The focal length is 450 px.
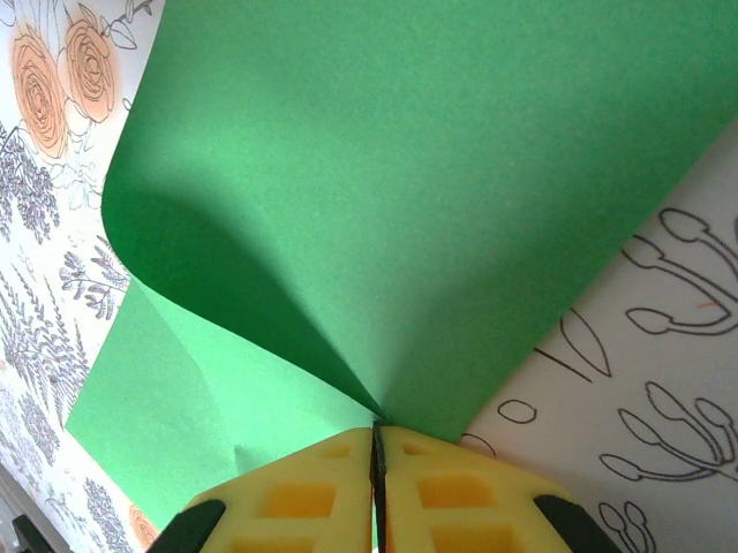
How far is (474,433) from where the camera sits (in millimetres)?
78

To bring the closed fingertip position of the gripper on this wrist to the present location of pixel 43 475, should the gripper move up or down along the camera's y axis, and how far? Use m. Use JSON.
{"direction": "down", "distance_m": 0.111}

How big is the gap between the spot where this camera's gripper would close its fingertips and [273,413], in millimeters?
31

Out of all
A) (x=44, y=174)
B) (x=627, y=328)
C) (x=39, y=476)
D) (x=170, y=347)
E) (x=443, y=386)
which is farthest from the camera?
(x=39, y=476)

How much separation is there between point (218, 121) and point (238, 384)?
0.064 meters

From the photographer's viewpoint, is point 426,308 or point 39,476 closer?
point 426,308

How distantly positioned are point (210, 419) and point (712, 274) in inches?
5.07

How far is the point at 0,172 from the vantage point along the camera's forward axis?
0.194 metres

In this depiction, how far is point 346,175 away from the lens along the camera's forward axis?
0.254ft

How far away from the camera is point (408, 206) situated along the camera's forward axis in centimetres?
7.2

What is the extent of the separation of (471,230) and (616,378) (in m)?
0.029

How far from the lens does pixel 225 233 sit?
0.099 meters

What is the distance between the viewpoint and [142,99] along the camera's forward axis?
10.2 centimetres

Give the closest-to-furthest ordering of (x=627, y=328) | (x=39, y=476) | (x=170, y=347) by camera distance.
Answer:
(x=627, y=328) < (x=170, y=347) < (x=39, y=476)

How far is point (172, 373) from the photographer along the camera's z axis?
0.140 m

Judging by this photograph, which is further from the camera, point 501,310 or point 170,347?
point 170,347

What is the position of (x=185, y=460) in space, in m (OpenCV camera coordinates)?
(-0.063, 0.062, 0.150)

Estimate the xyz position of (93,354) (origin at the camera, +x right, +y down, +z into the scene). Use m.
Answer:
(-0.117, 0.033, 0.187)

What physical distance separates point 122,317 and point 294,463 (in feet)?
0.344

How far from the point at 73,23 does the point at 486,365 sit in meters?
0.140

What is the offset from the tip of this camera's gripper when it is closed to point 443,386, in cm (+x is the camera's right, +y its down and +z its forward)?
(1.1, -1.6, -1.4)

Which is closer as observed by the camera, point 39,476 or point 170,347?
point 170,347

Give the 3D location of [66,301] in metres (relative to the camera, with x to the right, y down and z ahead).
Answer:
(-0.130, 0.011, 0.189)

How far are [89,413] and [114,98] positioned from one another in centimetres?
12.9

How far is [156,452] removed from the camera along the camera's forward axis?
0.524 ft

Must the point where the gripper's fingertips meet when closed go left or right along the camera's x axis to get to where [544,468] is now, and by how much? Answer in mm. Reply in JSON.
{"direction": "right", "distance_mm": 27}

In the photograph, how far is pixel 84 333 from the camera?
18.7 cm
